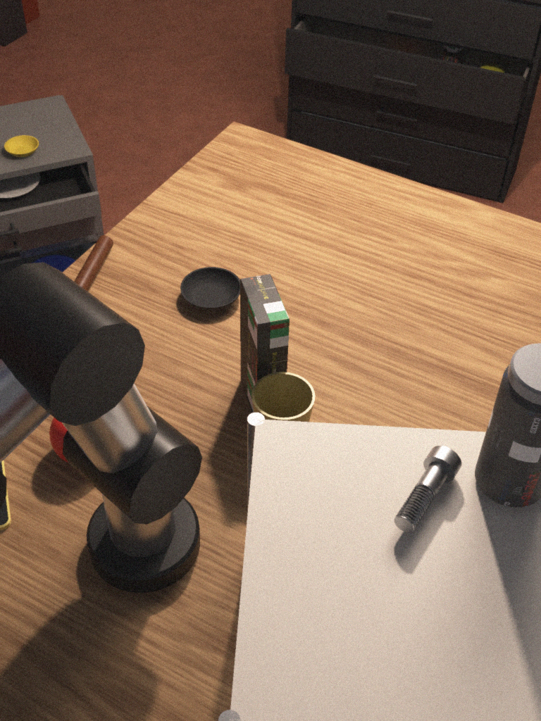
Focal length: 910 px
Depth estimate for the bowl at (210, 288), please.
139.2 cm
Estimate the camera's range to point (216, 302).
137.0 cm
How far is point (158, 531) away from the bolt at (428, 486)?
33.9 cm
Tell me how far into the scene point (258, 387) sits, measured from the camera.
112.7 cm
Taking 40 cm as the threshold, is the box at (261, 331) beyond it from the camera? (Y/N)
Y
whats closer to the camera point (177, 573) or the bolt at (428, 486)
the bolt at (428, 486)
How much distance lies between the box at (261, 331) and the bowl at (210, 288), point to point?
32.4 cm
